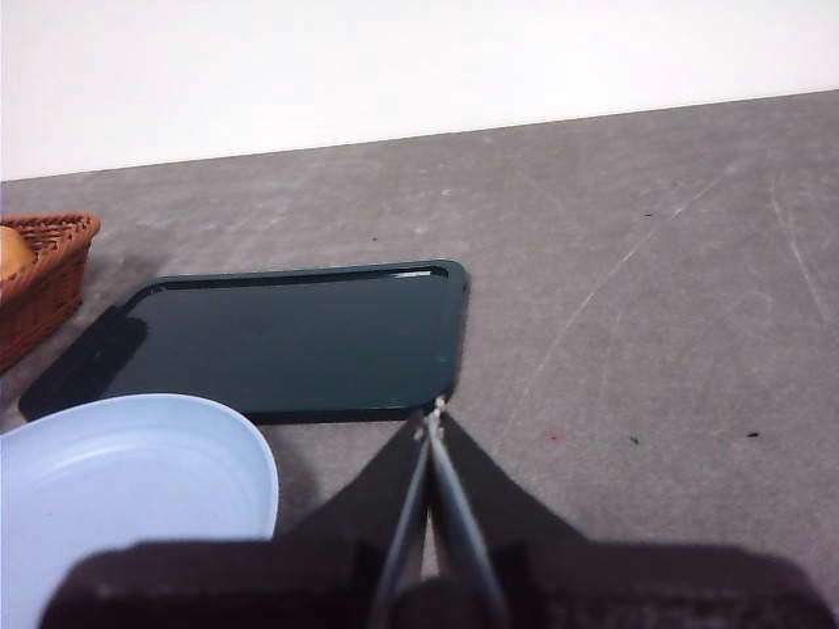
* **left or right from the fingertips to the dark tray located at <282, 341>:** left
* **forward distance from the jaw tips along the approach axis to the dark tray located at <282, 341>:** 24.0cm
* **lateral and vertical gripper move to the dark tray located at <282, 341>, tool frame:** left: 9.6cm; down: 8.6cm
